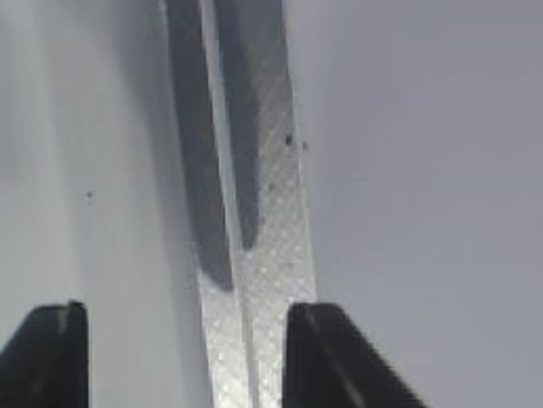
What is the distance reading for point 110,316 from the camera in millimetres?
133

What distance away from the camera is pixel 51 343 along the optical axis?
103 mm

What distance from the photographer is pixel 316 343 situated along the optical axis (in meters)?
0.108

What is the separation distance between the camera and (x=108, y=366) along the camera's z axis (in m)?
0.135
